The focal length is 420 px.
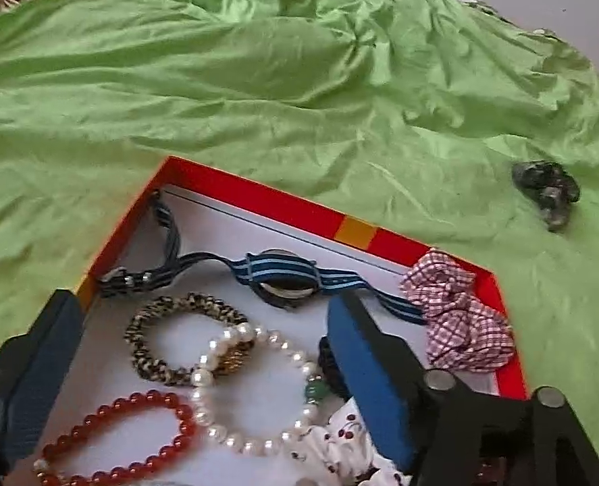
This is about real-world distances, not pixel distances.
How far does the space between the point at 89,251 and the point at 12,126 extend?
123 millimetres

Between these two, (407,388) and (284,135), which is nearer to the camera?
(407,388)

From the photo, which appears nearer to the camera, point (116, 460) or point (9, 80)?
point (116, 460)

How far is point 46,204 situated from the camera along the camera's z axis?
220 millimetres

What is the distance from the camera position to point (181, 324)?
210 mm

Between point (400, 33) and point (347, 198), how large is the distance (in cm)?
27.4

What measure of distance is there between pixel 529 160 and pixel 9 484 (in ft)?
2.02

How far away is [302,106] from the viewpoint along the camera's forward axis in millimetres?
446

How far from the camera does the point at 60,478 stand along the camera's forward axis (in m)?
0.13

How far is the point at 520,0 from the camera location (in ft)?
2.23

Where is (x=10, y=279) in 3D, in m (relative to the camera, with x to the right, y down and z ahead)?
(-0.152, 0.025, 0.183)

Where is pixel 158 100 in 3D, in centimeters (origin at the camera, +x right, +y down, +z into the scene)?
(-12.7, -13.0, 34.7)

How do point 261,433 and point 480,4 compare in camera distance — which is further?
point 480,4

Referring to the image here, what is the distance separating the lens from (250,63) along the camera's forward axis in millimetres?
410

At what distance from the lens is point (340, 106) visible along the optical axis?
18.66 inches

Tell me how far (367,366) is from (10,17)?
486mm

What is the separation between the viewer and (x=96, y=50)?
34.6cm
